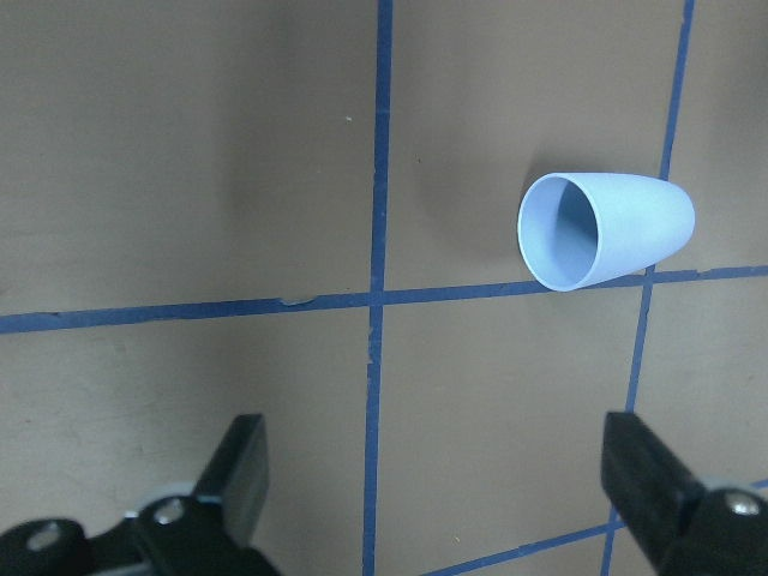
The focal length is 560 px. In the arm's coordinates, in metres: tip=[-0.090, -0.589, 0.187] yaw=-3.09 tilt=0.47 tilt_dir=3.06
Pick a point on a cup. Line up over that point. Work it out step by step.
Cup: at (612, 237)
Going straight down, the gripper lands at: (263, 269)
Error right in the image ≈ 0.201 m
Error up in the image ≈ 0.015 m
Image right, in the arm's axes = (cos(yaw), sin(yaw)) = (cos(-3.09), sin(-3.09)) = (-0.999, -0.052)
Image up, in the arm's axes = (-sin(yaw), cos(yaw)) = (0.052, -0.999)
Move = error right × image right + error up × image up = 0.201 × (-0.999, -0.052) + 0.015 × (0.052, -0.999) = (-0.200, -0.025) m
Goal = tip + move = (-0.090, -0.589) + (-0.200, -0.025) = (-0.290, -0.614) m
Distance to move = √((-0.200)² + (-0.025)²) = 0.202 m
Lined up before the move (within 0.02 m)? 0.202 ≥ 0.02, so no
